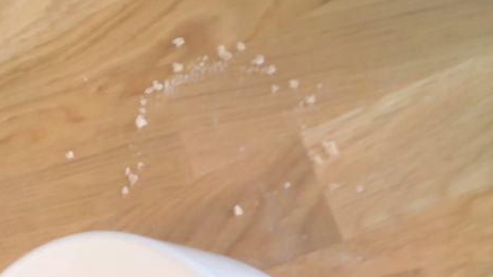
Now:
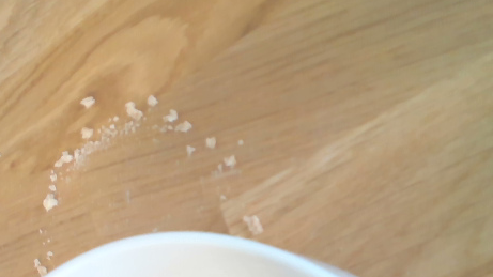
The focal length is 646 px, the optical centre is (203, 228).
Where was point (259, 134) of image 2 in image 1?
[335, 80]
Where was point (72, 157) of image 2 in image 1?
[162, 86]
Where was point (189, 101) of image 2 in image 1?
[274, 49]
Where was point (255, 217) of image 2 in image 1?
[332, 142]
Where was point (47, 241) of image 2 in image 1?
[137, 153]
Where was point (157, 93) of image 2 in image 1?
[244, 41]
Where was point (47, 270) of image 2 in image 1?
[138, 177]
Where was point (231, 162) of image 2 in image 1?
[311, 100]
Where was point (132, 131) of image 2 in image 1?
[220, 69]
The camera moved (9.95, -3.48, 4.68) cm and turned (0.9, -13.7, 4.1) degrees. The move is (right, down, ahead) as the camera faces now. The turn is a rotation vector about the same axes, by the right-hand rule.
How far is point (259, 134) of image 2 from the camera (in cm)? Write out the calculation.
Match in image 1: (335, 80)
Lens distortion: small
Without the rotation = (335, 80) rotated by (-0.9, 13.7, -4.1) degrees = (495, 64)
Parallax in x = 495 - 259 = 236 px
Pixels from centre = 495 - 203 = 292 px
Depth = (focal length * move right - pixels from centre * move ahead) / parallax = (646 * 9.95 - 292 * 4.68) / 236 = (6427.7 - 1366.56) / 236 = 5061.14 / 236 = 21.4 cm
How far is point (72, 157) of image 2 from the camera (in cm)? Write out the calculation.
Match in image 1: (162, 86)
Lens distortion: small
Without the rotation = (162, 86) rotated by (-0.9, 13.7, -4.1) degrees = (308, 93)
Parallax in x = 308 - 72 = 236 px
Pixels from centre = 308 - 203 = 105 px
Depth = (focal length * move right - pixels from centre * move ahead) / parallax = (646 * 9.95 - 105 * 4.68) / 236 = (6427.7 - 491.4) / 236 = 5936.3 / 236 = 25.2 cm
